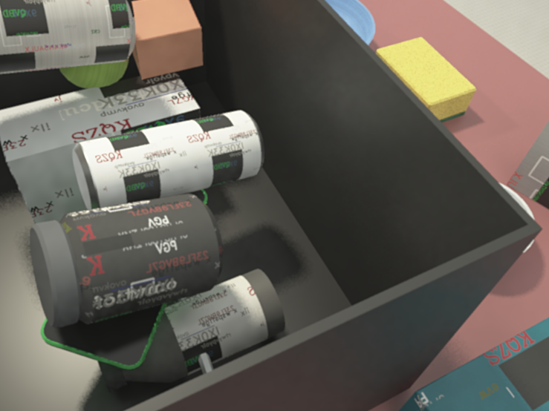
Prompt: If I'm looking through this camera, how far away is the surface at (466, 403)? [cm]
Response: ~34.6 cm

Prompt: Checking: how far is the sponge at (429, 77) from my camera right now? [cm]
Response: ~59.7 cm

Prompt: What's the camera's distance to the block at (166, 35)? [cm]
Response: ~44.1 cm

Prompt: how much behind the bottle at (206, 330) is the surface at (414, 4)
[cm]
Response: ~37.8 cm

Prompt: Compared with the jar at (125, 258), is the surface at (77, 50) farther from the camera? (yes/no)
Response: yes

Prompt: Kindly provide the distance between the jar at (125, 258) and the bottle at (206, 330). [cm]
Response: ~10.2 cm

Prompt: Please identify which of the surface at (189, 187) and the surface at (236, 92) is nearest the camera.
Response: the surface at (189, 187)

